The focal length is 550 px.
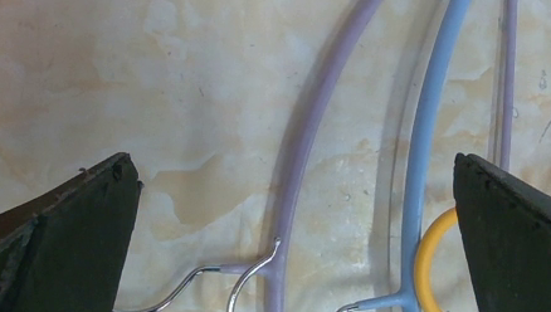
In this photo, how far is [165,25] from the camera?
0.238 m

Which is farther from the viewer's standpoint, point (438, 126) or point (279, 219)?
point (438, 126)

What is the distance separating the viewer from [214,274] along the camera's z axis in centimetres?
24.7

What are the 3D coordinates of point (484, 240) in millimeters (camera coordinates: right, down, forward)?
(48, 19, 125)

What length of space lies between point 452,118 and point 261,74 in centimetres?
10.0

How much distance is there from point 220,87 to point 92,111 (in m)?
0.056

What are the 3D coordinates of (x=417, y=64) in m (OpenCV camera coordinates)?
(0.071, -0.046, 0.266)

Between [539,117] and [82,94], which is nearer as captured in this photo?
[82,94]

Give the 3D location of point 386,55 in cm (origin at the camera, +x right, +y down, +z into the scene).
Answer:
(5.5, -4.9, 26.2)

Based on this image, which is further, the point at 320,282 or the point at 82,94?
the point at 320,282

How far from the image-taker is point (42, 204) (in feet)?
0.355

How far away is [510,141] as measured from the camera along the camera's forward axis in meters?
0.276

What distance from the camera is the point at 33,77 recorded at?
8.95 inches

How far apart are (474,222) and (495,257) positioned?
13 millimetres

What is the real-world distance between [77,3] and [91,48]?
0.020m

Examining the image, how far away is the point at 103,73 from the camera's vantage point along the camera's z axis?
0.233m

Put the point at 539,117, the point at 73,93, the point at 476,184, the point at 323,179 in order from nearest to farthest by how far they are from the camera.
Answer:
the point at 476,184
the point at 73,93
the point at 323,179
the point at 539,117

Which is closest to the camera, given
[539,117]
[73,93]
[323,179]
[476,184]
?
[476,184]

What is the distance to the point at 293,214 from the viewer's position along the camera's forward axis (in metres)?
0.249

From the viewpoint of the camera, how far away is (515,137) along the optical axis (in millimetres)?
280

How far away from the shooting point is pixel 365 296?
0.866 feet

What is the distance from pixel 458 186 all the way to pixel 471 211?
13 millimetres

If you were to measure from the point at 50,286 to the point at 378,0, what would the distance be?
0.200 metres
